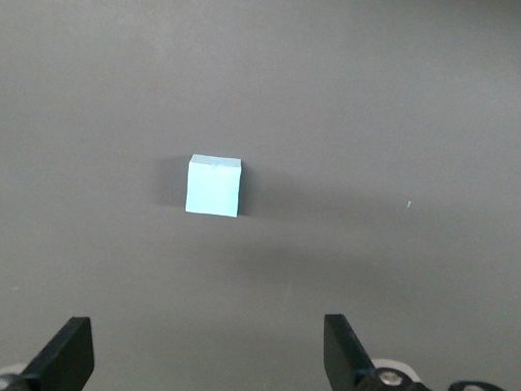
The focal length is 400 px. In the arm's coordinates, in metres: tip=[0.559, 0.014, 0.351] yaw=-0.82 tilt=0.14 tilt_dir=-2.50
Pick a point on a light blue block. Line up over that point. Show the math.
Light blue block: pixel (214, 177)
Going straight down, the gripper lands at: (229, 188)
Offset right in the picture: about -0.016 m
Offset up in the picture: about 0.014 m
Picture right, in the arm's axes = (cos(yaw), sin(yaw)) = (cos(-0.82), sin(-0.82)) = (0.682, -0.731)
Picture up, in the arm's axes = (-sin(yaw), cos(yaw)) = (0.731, 0.682)
Move = offset right * picture right + offset up * picture up = -0.016 * (0.682, -0.731) + 0.014 * (0.731, 0.682) = (-0.001, 0.021) m
New position = tip + move = (0.559, 0.014) + (-0.001, 0.021) = (0.558, 0.035) m
Length of the move = sqrt((-0.001)^2 + 0.021^2) = 0.021 m
Lined up already (within 0.02 m)? 0.021 >= 0.02, so no
